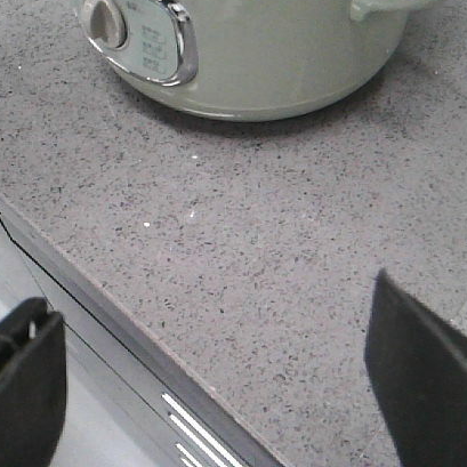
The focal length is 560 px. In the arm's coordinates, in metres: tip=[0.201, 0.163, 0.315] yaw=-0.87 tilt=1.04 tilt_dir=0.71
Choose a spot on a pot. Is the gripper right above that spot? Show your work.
Pot: at (219, 43)
Going straight down, the gripper lands: below the picture
Gap right in the picture: about 0.006 m
Gap up in the picture: about 0.219 m
Picture right, in the arm's axes = (cos(yaw), sin(yaw)) = (cos(-0.87), sin(-0.87)) = (0.645, -0.764)
Picture up, in the arm's axes = (-sin(yaw), cos(yaw)) = (0.764, 0.645)
Move = gap right * picture right + gap up * picture up = 0.006 * (0.645, -0.764) + 0.219 * (0.764, 0.645) = (0.171, 0.137) m
New position = tip + move = (0.201, 0.163) + (0.171, 0.137) = (0.372, 0.300) m
Length of the move = sqrt(0.171^2 + 0.137^2) = 0.219 m
Lined up (within 0.02 m)? 0.219 >= 0.02, so no
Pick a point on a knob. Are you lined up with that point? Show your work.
Knob: at (103, 21)
Going straight down, the gripper lands: below the picture
Gap right in the picture: about -0.066 m
Gap up in the picture: about 0.246 m
Picture right, in the arm's axes = (cos(yaw), sin(yaw)) = (cos(-0.87), sin(-0.87)) = (0.645, -0.764)
Picture up, in the arm's axes = (-sin(yaw), cos(yaw)) = (0.764, 0.645)
Move = gap right * picture right + gap up * picture up = -0.066 * (0.645, -0.764) + 0.246 * (0.764, 0.645) = (0.145, 0.209) m
New position = tip + move = (0.201, 0.163) + (0.145, 0.209) = (0.346, 0.372) m
Length of the move = sqrt(0.145^2 + 0.209^2) = 0.254 m
Lined up (within 0.02 m)? 0.254 >= 0.02, so no
